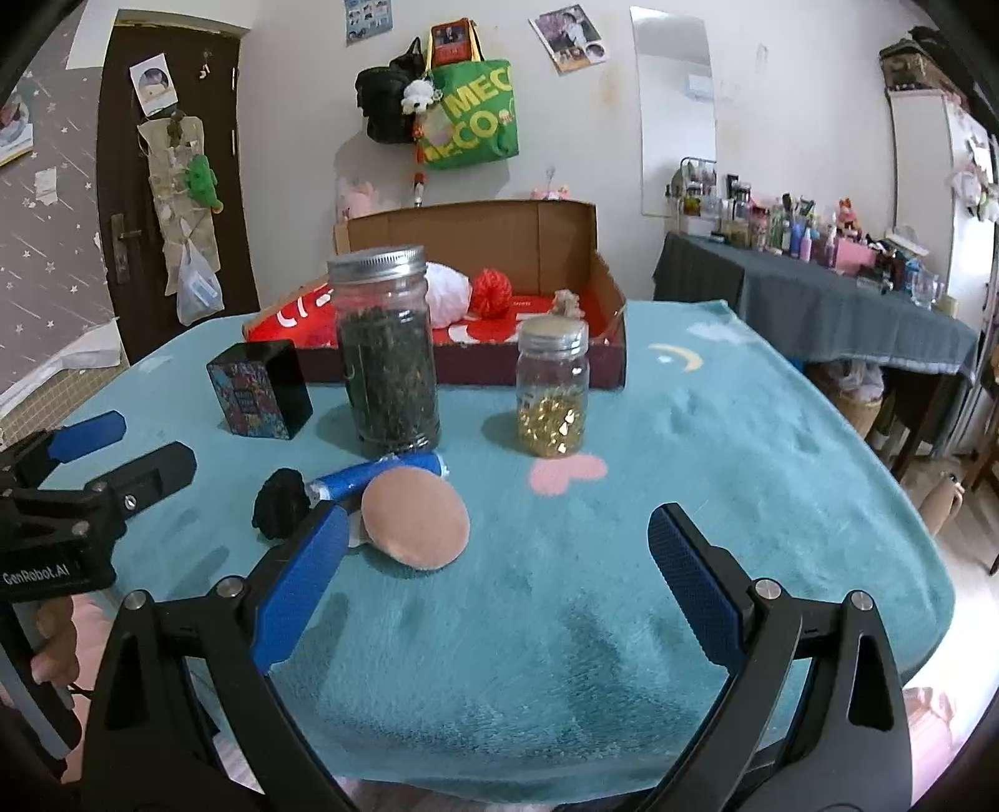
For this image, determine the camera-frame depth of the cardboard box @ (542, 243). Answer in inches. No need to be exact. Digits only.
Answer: 19
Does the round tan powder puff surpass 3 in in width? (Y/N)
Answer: N
